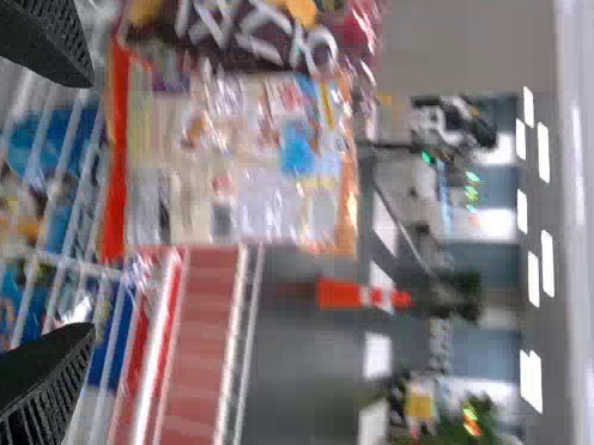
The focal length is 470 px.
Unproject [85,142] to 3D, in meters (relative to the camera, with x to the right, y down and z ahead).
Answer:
(-0.200, -0.076, 0.436)

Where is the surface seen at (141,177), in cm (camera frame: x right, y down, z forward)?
(-12.1, -3.5, 36.4)

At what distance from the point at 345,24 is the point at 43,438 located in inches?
16.53

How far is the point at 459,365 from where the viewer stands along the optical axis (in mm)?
6126

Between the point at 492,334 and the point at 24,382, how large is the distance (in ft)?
22.09

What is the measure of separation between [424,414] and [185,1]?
617.0 cm

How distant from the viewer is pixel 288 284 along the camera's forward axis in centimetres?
321.5

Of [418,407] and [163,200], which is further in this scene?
[418,407]

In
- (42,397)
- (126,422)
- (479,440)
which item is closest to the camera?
(42,397)

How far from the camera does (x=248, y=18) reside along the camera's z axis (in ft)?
1.31

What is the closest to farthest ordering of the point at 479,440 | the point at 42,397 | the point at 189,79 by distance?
the point at 42,397 < the point at 189,79 < the point at 479,440

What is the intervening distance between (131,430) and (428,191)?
5.99 m

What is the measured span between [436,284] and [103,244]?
6.31m

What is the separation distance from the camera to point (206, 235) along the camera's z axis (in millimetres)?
378

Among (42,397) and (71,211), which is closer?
(42,397)

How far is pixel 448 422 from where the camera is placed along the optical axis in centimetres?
577.8

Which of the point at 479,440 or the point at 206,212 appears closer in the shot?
the point at 206,212

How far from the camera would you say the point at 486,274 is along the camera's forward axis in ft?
20.62

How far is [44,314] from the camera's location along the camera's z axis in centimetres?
40.6

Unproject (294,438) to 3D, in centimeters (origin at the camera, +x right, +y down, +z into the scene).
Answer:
(-2.3, 146.9, 325.5)

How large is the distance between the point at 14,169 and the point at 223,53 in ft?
0.73

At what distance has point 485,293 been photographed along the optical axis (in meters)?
6.25

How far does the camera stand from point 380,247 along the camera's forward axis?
5.42 metres
